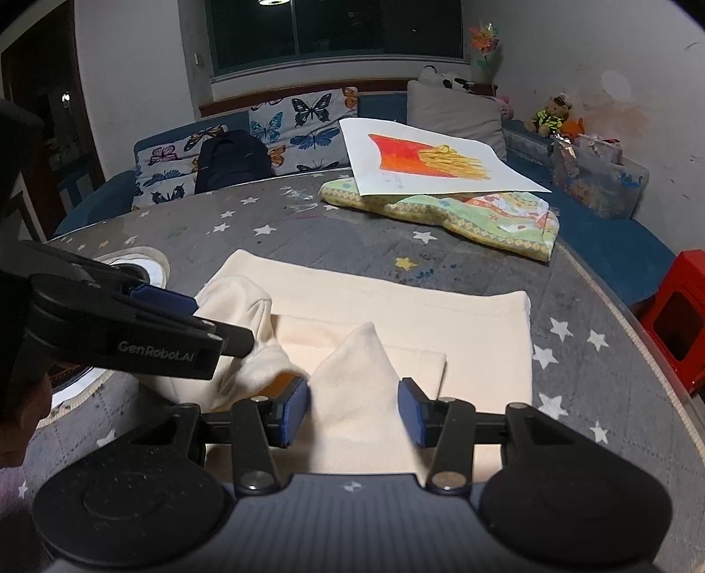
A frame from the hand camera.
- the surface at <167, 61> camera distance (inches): 51.9
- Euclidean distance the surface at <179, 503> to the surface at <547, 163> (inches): 69.8
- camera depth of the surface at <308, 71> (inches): 76.1
